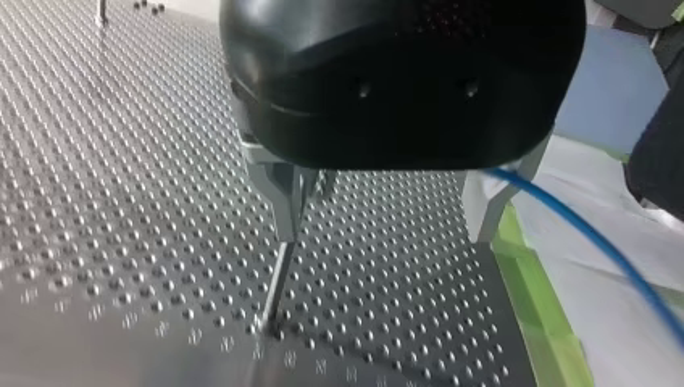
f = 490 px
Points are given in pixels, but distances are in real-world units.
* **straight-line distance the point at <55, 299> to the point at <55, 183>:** 0.13 m.
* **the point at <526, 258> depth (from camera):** 0.49 m.
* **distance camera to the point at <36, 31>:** 0.61 m.
